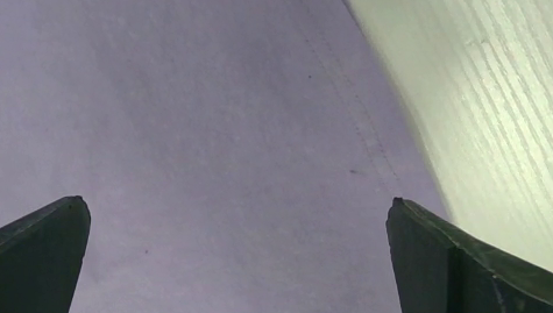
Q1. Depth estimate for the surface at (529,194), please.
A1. around 207 mm

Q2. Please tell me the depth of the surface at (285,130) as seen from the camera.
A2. around 221 mm

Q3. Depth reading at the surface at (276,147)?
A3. around 224 mm

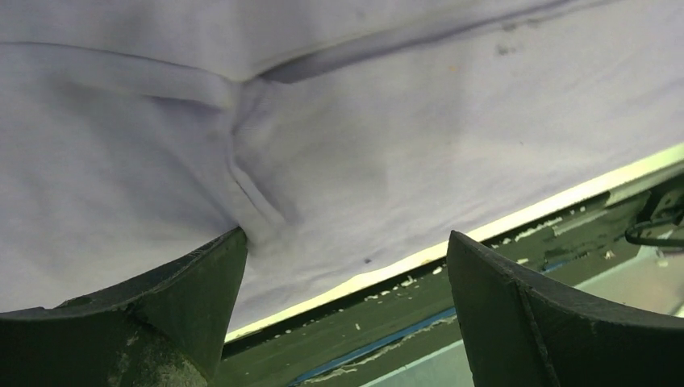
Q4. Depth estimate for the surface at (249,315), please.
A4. around 202 mm

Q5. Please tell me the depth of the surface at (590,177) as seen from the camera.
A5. around 248 mm

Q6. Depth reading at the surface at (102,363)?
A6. around 61 mm

